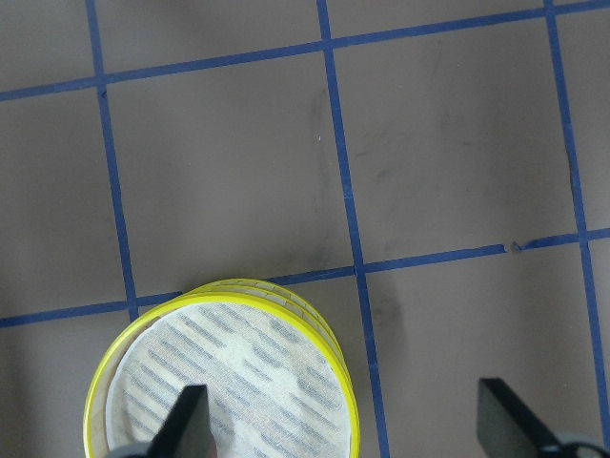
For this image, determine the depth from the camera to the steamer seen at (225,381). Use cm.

roughly 38.4 cm

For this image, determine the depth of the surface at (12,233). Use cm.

roughly 47.0 cm

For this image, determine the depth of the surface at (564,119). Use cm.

roughly 46.0 cm

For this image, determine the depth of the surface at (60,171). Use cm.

roughly 46.9 cm

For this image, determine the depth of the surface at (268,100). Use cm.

roughly 46.5 cm

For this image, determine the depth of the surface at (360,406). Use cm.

roughly 47.0 cm

